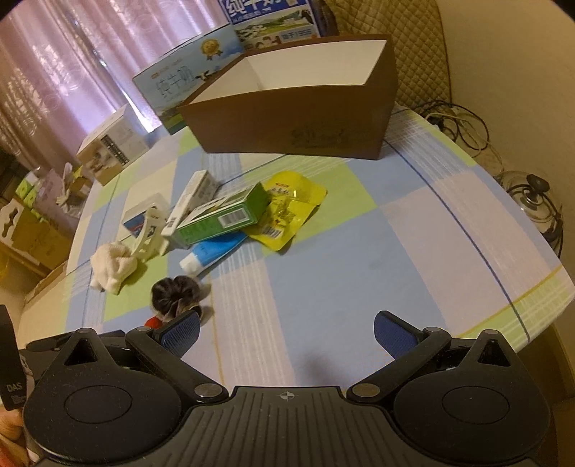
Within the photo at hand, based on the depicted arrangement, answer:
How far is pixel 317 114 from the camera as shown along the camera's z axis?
320 mm

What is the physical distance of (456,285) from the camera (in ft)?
0.74

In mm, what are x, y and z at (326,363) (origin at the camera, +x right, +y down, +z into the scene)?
(36, 106, 231)

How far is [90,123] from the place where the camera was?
48.21 inches

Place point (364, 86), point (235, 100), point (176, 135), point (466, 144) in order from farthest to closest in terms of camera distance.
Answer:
point (466, 144)
point (176, 135)
point (235, 100)
point (364, 86)

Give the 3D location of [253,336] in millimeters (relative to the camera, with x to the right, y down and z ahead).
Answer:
(-36, 92, 269)

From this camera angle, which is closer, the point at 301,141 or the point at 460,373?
the point at 460,373

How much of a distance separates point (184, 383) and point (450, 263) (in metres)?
0.26

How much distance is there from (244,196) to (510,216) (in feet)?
1.05

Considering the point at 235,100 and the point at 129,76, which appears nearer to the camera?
the point at 235,100

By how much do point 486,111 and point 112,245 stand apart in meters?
1.10

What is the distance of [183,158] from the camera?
1.753 feet

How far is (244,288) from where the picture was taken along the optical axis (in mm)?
307

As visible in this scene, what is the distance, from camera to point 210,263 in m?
0.33

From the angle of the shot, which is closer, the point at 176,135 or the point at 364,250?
the point at 364,250

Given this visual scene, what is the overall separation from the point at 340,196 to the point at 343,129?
0.299ft

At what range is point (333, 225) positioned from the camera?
314mm

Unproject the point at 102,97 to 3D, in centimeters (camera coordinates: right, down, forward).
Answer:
(-111.7, -91.4, 114.3)

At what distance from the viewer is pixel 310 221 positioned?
329mm

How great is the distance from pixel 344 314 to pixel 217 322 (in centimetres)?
14.2

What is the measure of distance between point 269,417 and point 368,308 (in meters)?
0.22

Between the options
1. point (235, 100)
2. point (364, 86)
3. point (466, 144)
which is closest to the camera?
point (364, 86)

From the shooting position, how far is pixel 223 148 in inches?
18.58
